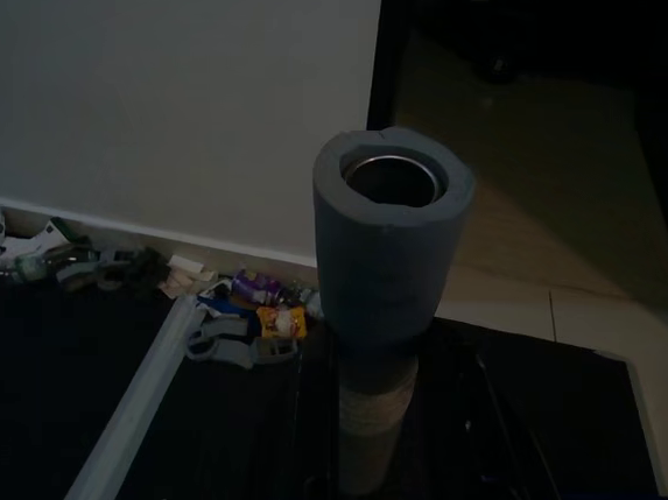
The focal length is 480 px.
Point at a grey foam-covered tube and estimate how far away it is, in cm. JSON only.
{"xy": [384, 255], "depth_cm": 7.5}
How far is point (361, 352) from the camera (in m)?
0.096
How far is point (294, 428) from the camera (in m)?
0.072
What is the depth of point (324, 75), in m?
0.426
